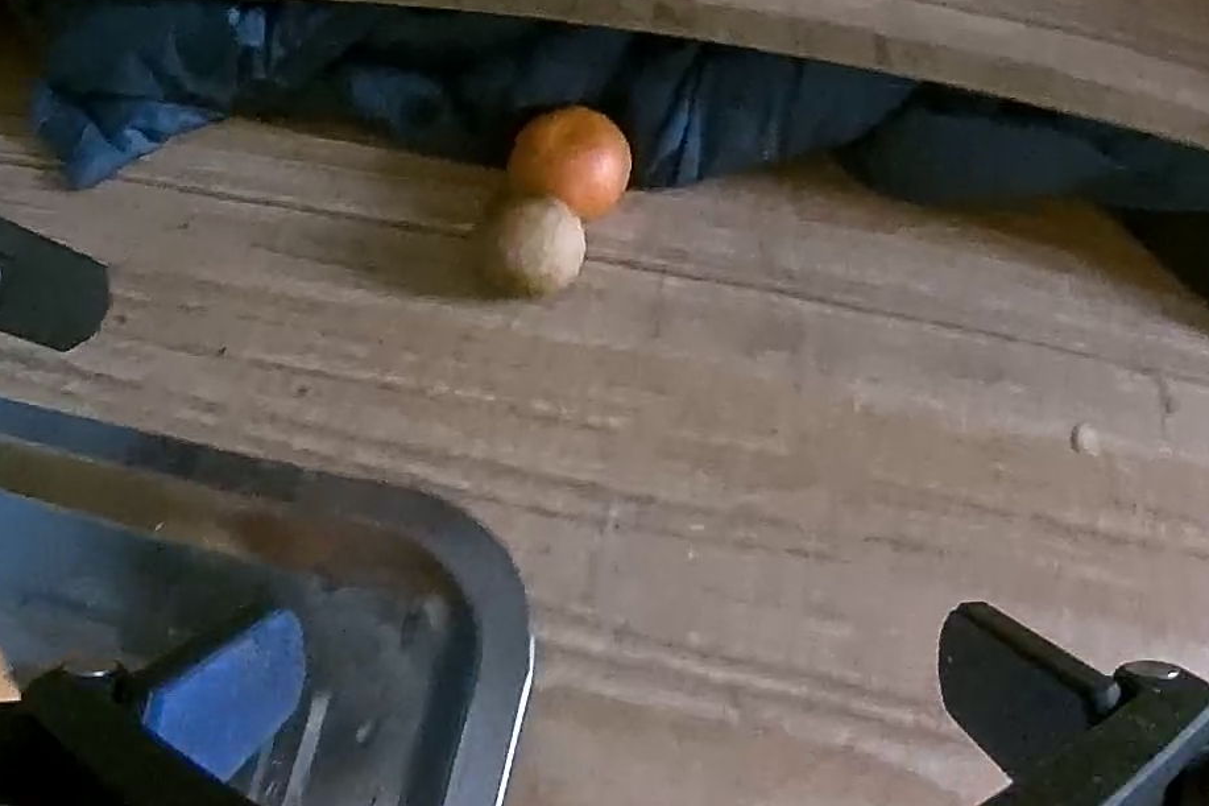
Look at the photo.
Which border of the frame, left or right, lies furthest from the dark cloth seen at column 373, row 74? Answer: Right
If this photo were cropped to just its left half, would most of the dark cloth seen at column 373, row 74 survive the crop? Answer: Yes
